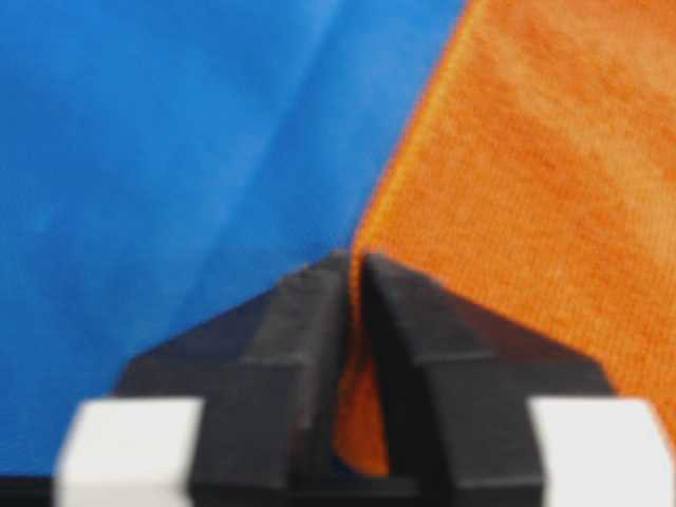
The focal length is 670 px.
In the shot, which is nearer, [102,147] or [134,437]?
[134,437]

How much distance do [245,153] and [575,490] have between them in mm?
127

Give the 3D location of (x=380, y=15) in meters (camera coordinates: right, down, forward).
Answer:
(0.014, -0.062, 0.178)

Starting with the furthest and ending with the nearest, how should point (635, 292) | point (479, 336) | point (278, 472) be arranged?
point (635, 292), point (479, 336), point (278, 472)

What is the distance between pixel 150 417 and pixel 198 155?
11.0cm

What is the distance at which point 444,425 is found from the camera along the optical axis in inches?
2.64

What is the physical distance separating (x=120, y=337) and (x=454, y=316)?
93 millimetres

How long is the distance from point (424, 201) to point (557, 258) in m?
0.035

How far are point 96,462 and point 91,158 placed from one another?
0.121 m

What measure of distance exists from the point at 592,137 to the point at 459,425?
0.122 m

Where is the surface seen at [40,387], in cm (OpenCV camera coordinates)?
(-6.7, 3.2, 15.6)

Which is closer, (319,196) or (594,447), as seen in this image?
(594,447)

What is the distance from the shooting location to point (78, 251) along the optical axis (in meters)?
0.164

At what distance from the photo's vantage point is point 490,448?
64 mm

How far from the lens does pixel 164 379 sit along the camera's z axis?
0.245 ft

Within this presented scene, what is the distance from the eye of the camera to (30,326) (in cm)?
16.0

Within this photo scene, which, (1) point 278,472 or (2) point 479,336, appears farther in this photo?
(2) point 479,336

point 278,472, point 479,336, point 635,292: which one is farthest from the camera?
point 635,292

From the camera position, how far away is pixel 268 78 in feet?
0.575

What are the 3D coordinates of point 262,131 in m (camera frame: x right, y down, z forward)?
(-0.016, -0.030, 0.171)

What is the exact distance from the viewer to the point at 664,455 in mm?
63

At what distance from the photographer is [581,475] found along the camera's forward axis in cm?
6.1

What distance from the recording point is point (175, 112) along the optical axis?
0.173 meters
